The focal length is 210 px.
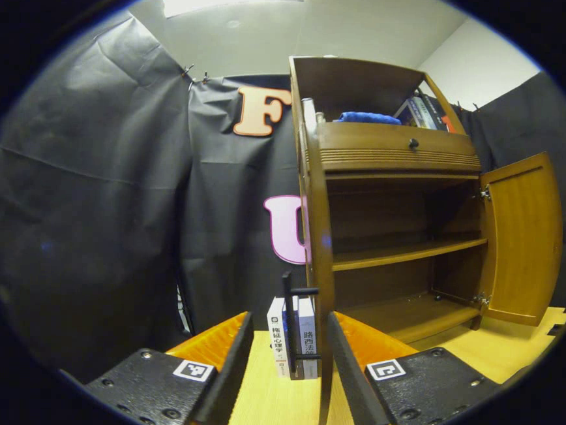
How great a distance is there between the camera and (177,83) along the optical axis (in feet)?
2.082

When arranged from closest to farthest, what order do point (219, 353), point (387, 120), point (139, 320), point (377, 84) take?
point (219, 353) → point (139, 320) → point (387, 120) → point (377, 84)

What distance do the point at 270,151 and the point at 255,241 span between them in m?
0.420

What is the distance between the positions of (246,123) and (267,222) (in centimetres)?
50.9

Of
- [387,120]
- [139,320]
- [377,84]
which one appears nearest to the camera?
[139,320]

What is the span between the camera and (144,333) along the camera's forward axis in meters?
0.378

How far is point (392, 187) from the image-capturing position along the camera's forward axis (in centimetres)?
58.0

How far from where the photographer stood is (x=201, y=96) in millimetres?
803

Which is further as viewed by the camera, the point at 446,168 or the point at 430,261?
the point at 430,261

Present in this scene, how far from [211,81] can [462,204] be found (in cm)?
126.7

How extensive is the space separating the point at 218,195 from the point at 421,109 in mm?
869

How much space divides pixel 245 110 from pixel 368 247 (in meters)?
0.850

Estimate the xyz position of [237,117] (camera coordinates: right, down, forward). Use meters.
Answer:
(-0.204, -0.484, 0.829)

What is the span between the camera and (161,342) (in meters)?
0.429

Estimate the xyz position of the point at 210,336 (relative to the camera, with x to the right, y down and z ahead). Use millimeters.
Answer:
(-44, 83, 98)

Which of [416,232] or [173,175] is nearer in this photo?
[173,175]

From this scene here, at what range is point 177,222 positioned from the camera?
0.600 m

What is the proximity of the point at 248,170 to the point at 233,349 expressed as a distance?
747 mm

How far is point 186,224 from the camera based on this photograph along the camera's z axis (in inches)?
24.46

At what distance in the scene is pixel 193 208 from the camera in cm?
64.6

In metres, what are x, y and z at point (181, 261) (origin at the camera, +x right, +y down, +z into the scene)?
(-0.325, 0.174, 0.594)

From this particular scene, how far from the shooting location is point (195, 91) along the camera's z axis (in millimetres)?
796

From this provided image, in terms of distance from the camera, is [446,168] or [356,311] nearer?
[446,168]
